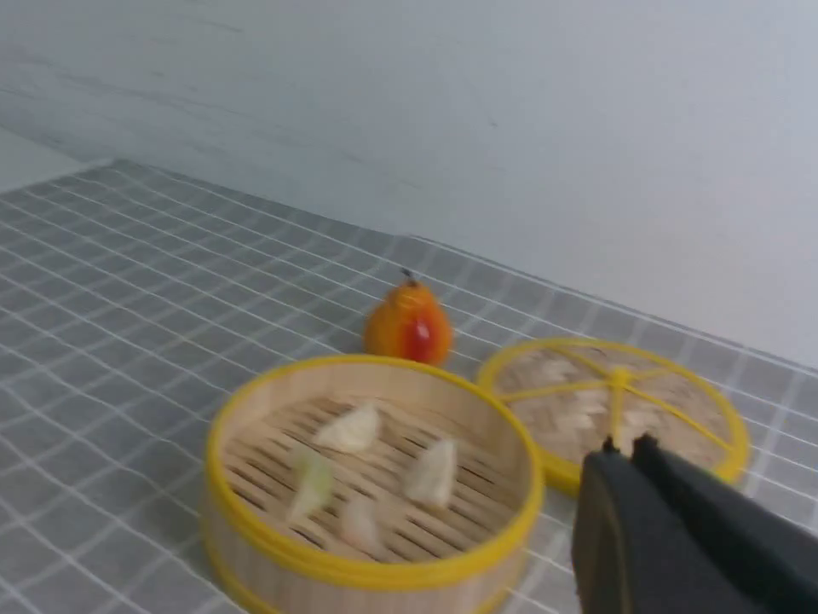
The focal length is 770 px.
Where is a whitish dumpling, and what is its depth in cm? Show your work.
Location: (429, 478)
Opposite edges: (412, 467), (454, 475)
Apparent size = √((454 - 412)² + (475 - 467)²) = 43 px
Real size ≈ 2.9 cm
Distance from the camera = focal length · real size / apparent size = 770 · 2.9 / 43 = 51.9 cm
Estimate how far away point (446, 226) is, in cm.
86.8
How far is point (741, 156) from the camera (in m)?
0.671
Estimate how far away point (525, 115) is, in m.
0.767
